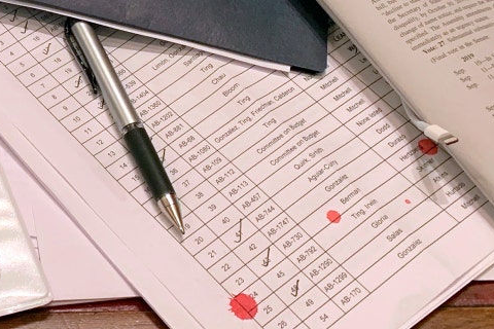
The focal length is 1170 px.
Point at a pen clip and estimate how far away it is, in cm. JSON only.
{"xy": [79, 53], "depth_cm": 68.8}
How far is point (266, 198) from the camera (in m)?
0.642
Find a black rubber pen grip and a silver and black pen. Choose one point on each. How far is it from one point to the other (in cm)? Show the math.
Black rubber pen grip: pixel (148, 161), depth ≈ 63.9 cm
Silver and black pen: pixel (122, 113), depth ≈ 65.8 cm
Offset in the image plane ≈ 3.2 cm
Depth offset = 65.8 - 63.9 = 1.9 cm
Total distance = √(offset in the image plane² + depth offset²) = √(3.2² + 1.9²) = 3.7 cm
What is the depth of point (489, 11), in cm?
68.2
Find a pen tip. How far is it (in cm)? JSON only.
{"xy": [172, 211], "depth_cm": 62.8}
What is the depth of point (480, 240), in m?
0.633
